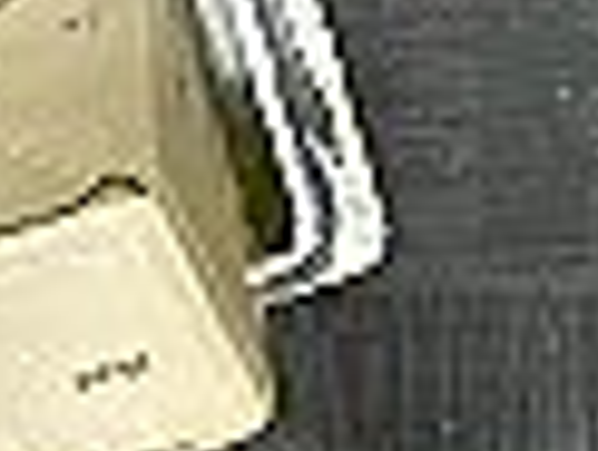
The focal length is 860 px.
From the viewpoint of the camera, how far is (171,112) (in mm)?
360

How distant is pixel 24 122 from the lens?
1.182 ft

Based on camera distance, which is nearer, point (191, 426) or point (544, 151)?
point (191, 426)

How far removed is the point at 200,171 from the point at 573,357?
1.021 feet

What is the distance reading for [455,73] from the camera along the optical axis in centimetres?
59.2

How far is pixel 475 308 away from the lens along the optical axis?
0.584 meters

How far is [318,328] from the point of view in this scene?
612 millimetres

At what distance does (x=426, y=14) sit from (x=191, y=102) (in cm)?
24.1

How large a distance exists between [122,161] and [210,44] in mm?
279

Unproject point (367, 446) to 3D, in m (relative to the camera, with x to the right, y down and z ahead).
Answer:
(0.048, 0.156, 0.600)

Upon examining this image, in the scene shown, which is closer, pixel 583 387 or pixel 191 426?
pixel 191 426

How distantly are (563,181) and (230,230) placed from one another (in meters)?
0.265

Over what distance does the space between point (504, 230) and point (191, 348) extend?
30.7cm

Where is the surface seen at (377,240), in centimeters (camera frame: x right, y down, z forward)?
(5.0, 1.0, 55.9)

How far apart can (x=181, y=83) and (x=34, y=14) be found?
0.094 meters

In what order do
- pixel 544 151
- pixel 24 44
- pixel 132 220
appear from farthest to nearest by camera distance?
pixel 544 151, pixel 24 44, pixel 132 220

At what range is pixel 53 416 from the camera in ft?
1.147

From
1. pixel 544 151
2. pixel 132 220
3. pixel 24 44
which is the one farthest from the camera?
pixel 544 151

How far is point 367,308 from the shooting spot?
1.979 ft

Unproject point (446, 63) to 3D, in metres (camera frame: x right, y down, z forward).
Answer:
(0.100, -0.110, 0.594)

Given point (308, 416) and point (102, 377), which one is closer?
point (102, 377)

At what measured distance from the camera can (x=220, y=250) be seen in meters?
0.366

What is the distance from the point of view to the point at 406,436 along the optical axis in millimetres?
593
